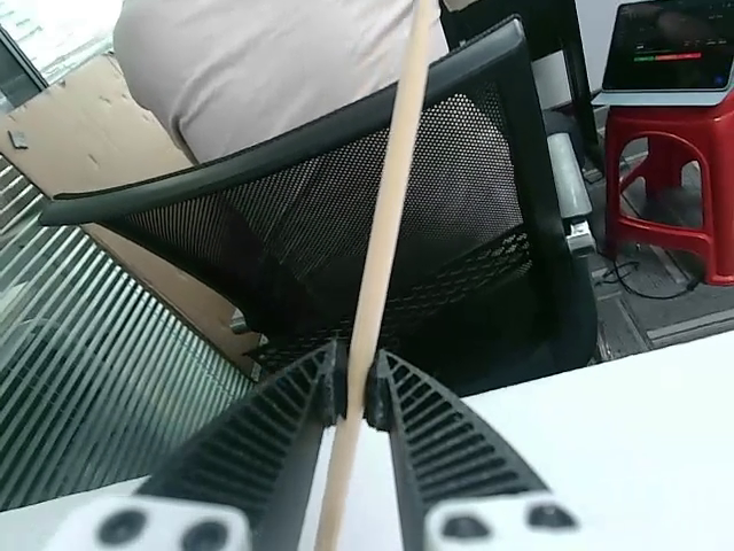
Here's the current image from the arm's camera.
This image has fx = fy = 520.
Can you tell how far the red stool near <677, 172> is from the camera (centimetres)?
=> The camera is 131.0 centimetres from the red stool near <677, 172>.
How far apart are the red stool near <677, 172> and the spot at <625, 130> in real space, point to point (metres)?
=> About 0.329 metres, straight-line.
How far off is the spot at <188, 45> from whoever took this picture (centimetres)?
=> Maybe 58.4 centimetres.
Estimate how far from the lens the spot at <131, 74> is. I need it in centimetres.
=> It's roughly 65.0 centimetres from the lens.
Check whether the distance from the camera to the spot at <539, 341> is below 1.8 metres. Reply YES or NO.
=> YES
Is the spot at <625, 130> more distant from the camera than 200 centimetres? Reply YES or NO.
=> NO
